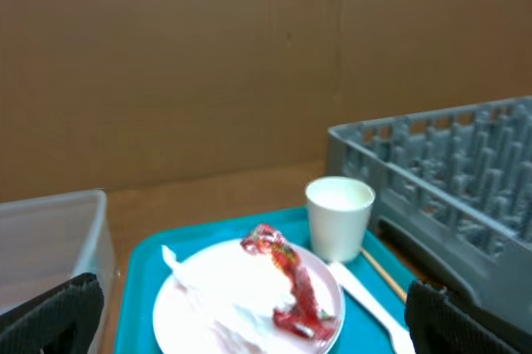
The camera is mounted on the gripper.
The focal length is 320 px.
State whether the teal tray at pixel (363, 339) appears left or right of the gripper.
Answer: Right, that's it.
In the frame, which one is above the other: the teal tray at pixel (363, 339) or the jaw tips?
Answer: In the frame, the jaw tips are above the teal tray at pixel (363, 339).
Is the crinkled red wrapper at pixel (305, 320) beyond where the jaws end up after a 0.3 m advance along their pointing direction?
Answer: No
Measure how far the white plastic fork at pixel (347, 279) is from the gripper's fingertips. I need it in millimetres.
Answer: The gap is 285 mm.
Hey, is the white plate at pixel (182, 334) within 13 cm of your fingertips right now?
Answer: No
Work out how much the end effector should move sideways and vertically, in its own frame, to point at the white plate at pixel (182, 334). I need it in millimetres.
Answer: The gripper should go 68 mm left and 195 mm down.
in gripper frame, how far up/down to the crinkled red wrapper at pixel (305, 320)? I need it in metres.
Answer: It's 0.166 m down.
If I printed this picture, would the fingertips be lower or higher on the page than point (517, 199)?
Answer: In the picture, the fingertips appear lower than point (517, 199).
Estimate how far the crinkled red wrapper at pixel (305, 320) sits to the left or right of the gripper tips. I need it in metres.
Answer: About 0.046 m right.
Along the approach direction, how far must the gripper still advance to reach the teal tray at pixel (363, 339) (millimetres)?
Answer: About 126 mm along the axis.
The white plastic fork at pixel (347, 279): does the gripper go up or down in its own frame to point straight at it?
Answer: It's down in the gripper's frame.
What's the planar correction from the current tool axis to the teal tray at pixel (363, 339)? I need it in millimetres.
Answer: To line the gripper up with the teal tray at pixel (363, 339) in its own frame, it should move 99 mm right and 188 mm down.
